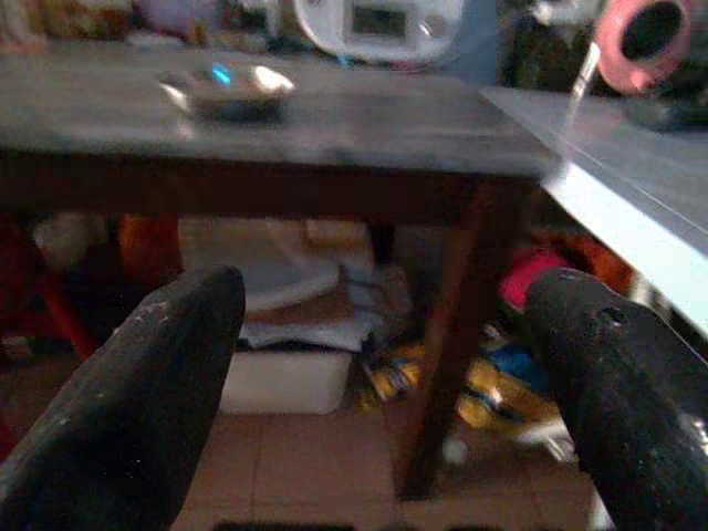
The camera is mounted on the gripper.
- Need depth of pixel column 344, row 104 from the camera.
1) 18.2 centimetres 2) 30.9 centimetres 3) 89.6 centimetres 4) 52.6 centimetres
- 4
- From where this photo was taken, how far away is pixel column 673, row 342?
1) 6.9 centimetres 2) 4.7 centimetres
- 1
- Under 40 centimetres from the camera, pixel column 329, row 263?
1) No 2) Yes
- 1
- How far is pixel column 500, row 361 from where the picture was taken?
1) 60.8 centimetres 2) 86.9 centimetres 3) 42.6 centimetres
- 2
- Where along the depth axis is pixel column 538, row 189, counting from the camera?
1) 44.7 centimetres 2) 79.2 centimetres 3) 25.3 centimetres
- 1
